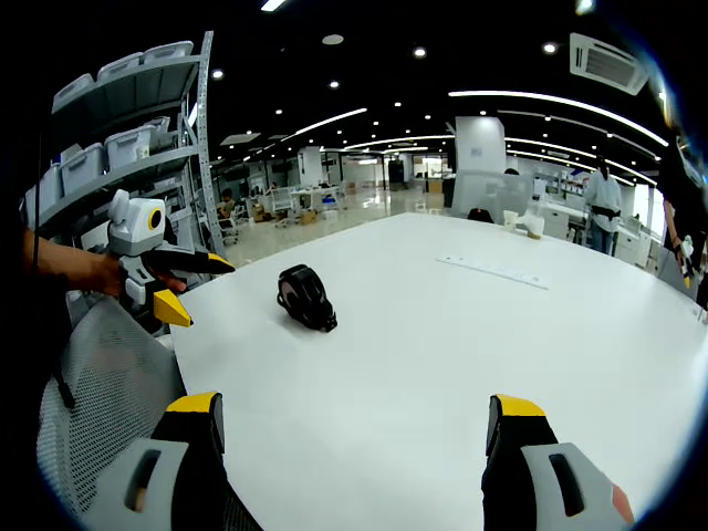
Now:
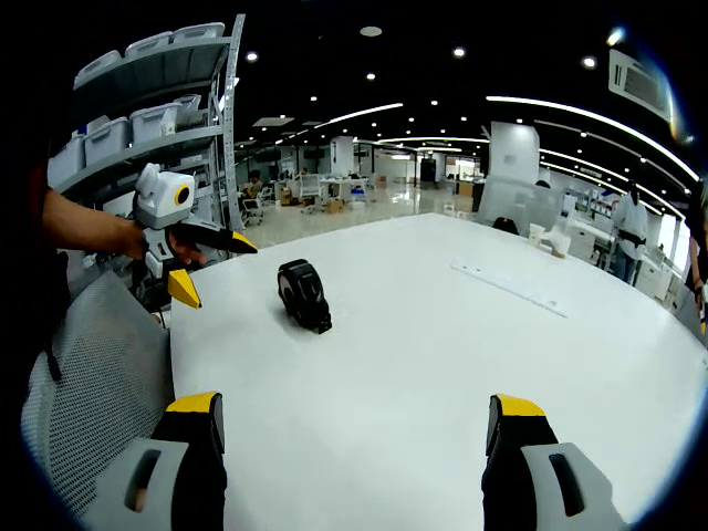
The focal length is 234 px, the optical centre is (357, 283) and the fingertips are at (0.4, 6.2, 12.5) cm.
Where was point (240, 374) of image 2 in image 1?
[245, 381]
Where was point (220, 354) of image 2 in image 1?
[226, 366]
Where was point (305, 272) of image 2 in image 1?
[307, 276]
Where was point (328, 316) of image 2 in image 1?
[333, 314]
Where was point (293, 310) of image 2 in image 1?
[298, 313]
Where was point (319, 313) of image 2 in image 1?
[323, 313]
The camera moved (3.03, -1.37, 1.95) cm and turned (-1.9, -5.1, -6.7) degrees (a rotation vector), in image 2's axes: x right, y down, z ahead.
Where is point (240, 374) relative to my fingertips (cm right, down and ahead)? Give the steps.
Same point in image 1: (245, 381)
Lens distortion: too large to triangulate
Estimated depth ≈ 24.5 cm
Right of the camera ≈ -14.2 cm
Down from the camera ≈ 11.1 cm
Offset = (right, down, depth) - fingertips = (-14.2, 11.1, 24.5) - (0.4, 6.2, 12.5) = (-14.6, 4.9, 12.0) cm
Between the fingers? no
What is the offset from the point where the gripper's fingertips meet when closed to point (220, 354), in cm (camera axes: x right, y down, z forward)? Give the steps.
Same point in image 1: (226, 366)
Lens distortion: too large to triangulate
Estimated depth ≈ 27.3 cm
Right of the camera ≈ -18.8 cm
Down from the camera ≈ 9.8 cm
Offset = (right, down, depth) - fingertips = (-18.8, 9.8, 27.3) - (0.4, 6.2, 12.5) = (-19.2, 3.6, 14.8) cm
Between the fingers? no
